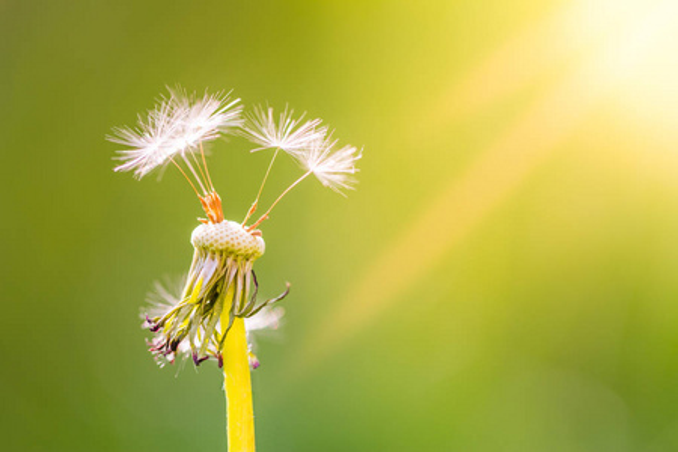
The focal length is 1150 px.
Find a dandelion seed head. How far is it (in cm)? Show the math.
Position in the image: (228, 240)
Edge pixels: (193, 232), (264, 247)
Size in pixels = sqrt((264 - 193)**2 + (247 - 232)**2) = 73 px
Real size ~ 1.0 cm
Depth = focal length * real size / size in pixels = 1150 * 1.0 / 73 = 15.8 cm
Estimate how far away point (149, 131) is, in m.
0.19
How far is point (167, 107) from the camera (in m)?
0.19
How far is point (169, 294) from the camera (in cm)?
19.9
